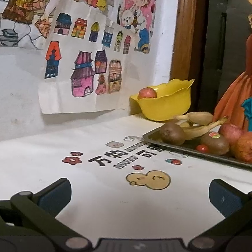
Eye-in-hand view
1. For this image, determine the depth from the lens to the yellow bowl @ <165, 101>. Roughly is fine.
659 millimetres
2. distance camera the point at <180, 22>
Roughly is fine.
825 millimetres
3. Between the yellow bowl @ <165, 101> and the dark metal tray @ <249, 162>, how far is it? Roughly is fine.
349 millimetres
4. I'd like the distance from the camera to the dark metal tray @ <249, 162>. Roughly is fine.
367 millimetres
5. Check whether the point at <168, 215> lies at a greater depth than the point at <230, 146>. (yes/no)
no
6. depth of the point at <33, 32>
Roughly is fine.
370 millimetres
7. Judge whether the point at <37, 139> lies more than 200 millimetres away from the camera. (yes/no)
yes
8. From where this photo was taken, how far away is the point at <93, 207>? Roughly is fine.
230 millimetres
